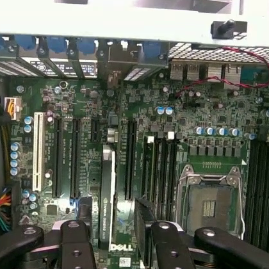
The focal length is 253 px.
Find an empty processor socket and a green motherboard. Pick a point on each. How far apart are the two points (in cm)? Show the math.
Empty processor socket: pixel (209, 204), depth: about 29.3 cm
Green motherboard: pixel (205, 104), depth: about 28.6 cm
Offset in the image plane: about 11.7 cm
Depth offset = 29.3 - 28.6 = 0.7 cm
Straight-line distance = sqrt(offset in the image plane^2 + depth offset^2) = sqrt(11.7^2 + 0.7^2) = 11.7 cm
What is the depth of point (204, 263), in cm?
9.3
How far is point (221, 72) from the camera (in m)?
0.26
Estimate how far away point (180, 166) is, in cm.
29.0
